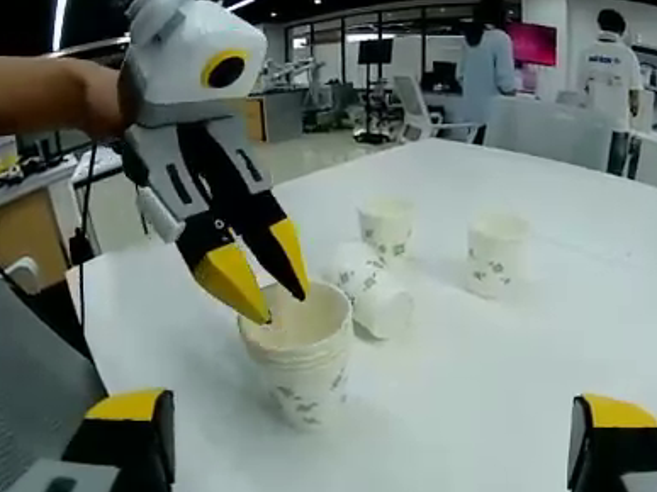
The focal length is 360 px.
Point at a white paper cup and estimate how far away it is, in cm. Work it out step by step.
Location: (386, 218)
Edges: (360, 230), (411, 230)
Size in the image = 411 - 360 = 51 px
Physical size ≈ 6.1 cm
Distance from the camera = focal length * physical size / size in the image = 360 * 6.1 / 51 = 43.1 cm
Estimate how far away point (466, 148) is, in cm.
118.4
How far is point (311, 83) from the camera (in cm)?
529.8
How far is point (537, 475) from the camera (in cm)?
19.0
